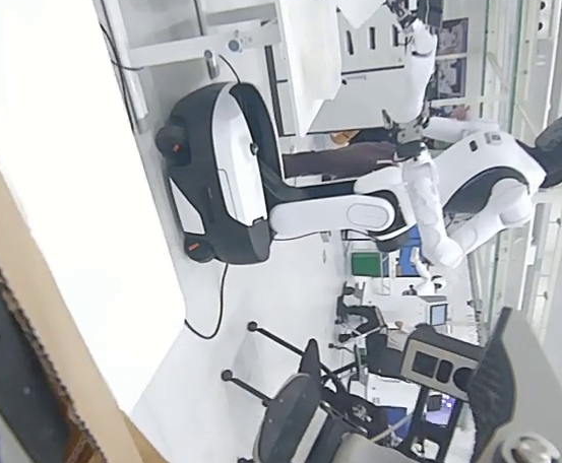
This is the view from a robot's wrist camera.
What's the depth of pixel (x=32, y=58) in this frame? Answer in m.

about 0.42m

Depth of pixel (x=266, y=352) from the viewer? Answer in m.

about 3.00m

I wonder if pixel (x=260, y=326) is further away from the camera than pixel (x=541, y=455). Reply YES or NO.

YES

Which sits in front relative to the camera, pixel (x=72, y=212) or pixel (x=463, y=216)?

pixel (x=72, y=212)

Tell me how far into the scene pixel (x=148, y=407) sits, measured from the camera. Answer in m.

about 1.76m

